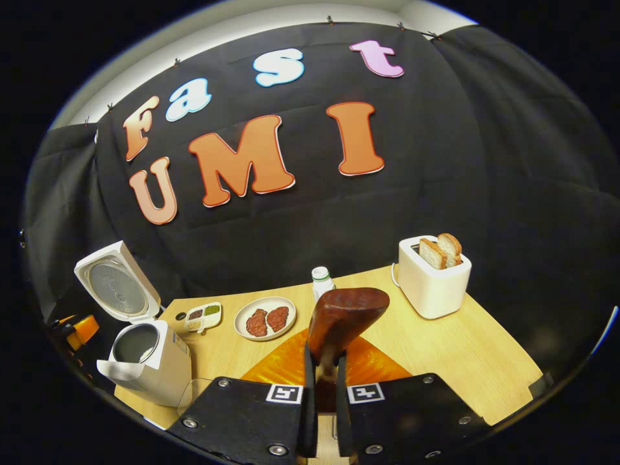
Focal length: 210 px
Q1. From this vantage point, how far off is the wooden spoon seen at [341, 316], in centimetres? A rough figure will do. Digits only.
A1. 7

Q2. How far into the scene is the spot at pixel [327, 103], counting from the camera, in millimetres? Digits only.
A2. 602

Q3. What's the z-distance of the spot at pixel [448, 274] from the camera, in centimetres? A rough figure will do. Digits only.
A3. 36

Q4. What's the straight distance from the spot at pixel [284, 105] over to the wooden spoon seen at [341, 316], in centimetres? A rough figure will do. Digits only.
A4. 78

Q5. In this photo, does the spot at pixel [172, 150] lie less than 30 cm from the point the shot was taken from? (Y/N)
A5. N.

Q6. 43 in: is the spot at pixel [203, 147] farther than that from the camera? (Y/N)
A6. N.

